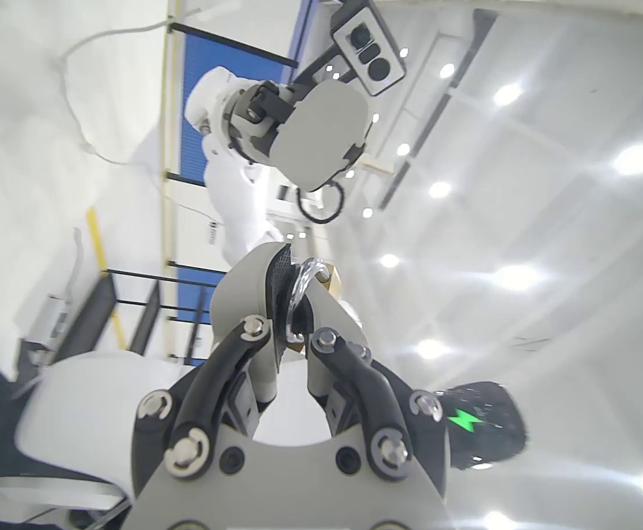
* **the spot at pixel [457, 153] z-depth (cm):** 483
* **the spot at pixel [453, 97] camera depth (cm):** 489
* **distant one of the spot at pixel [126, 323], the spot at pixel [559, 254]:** spot at pixel [559, 254]
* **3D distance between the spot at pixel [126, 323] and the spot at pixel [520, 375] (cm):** 483
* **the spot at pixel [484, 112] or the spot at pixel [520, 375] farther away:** spot at pixel [484, 112]
